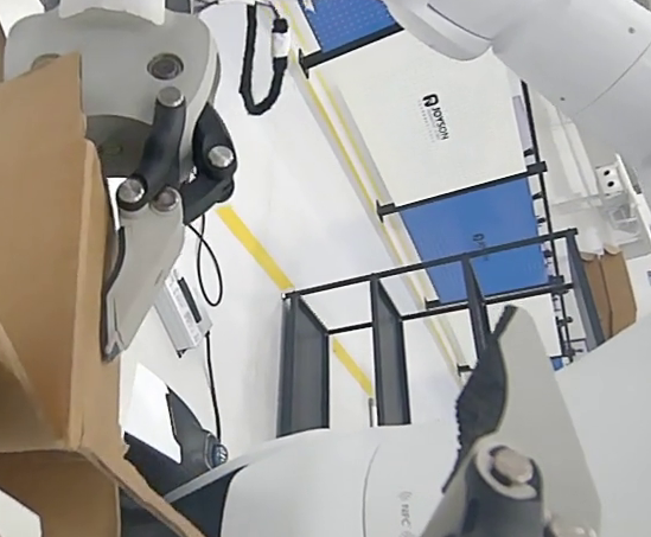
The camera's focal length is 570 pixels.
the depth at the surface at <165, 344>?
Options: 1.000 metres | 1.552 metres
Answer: 1.552 metres
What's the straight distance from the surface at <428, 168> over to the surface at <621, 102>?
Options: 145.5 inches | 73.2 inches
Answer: 145.5 inches
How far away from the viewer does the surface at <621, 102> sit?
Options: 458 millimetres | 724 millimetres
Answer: 458 millimetres
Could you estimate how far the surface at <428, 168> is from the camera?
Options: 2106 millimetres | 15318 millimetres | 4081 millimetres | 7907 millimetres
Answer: 4081 millimetres
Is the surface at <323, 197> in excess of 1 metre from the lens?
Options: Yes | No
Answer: Yes
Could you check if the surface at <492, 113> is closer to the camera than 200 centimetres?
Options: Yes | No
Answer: No
